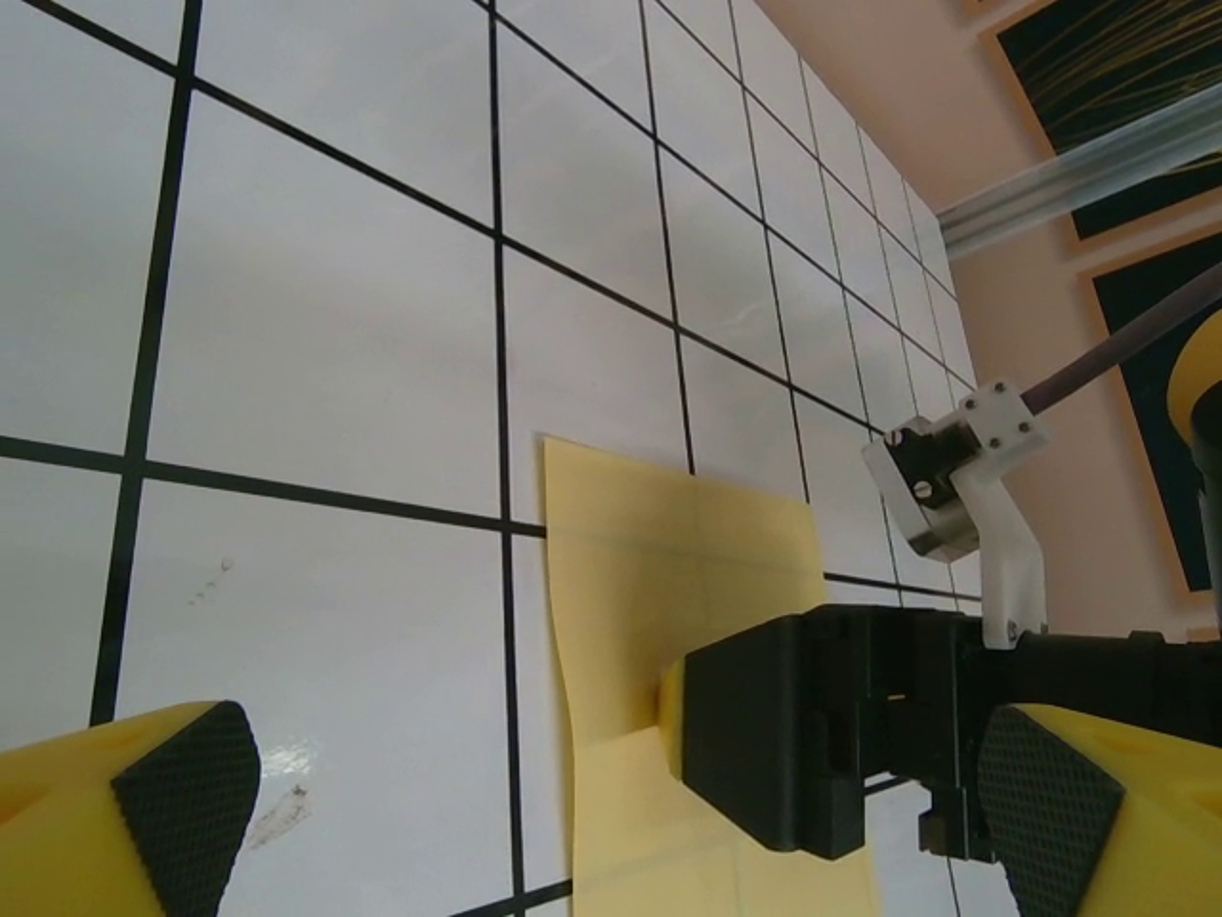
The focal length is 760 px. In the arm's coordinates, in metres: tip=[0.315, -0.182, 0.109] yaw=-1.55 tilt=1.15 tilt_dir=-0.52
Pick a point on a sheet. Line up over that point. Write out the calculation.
Sheet: at (650, 595)
Where the gripper would land: (245, 765)
Gap right in the image ≈ 0.130 m
Gap up in the image ≈ 0.062 m
Image right, in the arm's axes = (cos(yaw), sin(yaw)) = (cos(-1.55), sin(-1.55)) = (0.021, -1.000)
Image up, in the arm's axes = (-sin(yaw), cos(yaw)) = (1.000, 0.021)
Move = gap right × image right + gap up × image up = 0.130 × (0.021, -1.000) + 0.062 × (1.000, 0.021) = (0.065, -0.129) m
Target = tip + move = (0.315, -0.182) + (0.065, -0.129) = (0.380, -0.311) m
Distance to move = √(0.065² + (-0.129)²) = 0.144 m
Lined up already (within 0.02 m)? 0.144 ≥ 0.02, so no
